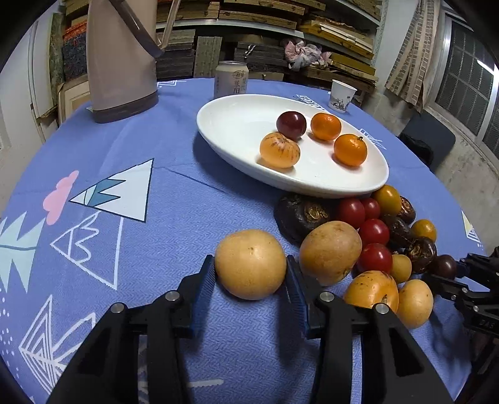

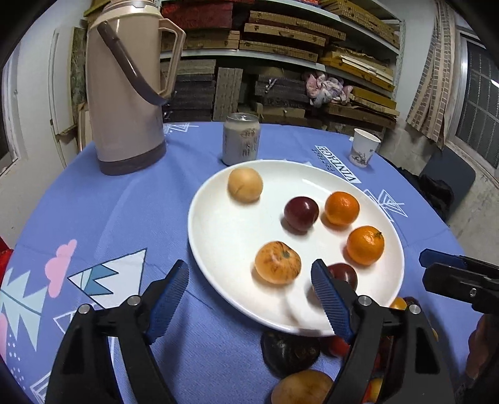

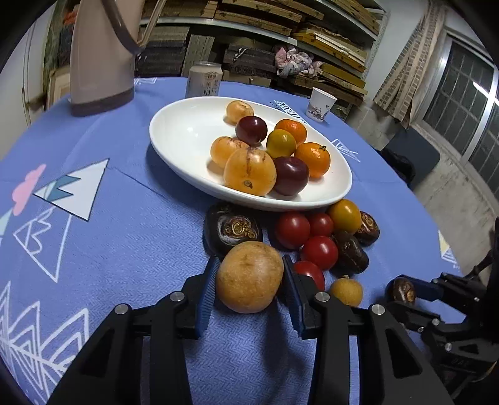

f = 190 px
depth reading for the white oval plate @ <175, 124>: 215 millimetres
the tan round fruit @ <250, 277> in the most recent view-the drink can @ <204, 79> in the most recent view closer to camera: the tan round fruit
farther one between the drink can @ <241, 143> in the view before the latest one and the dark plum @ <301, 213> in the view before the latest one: the drink can
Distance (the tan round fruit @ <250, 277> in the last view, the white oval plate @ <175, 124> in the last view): 212 millimetres
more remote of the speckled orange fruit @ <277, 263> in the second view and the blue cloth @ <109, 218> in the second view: the blue cloth
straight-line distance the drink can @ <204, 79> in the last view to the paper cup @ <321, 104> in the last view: 305 millimetres
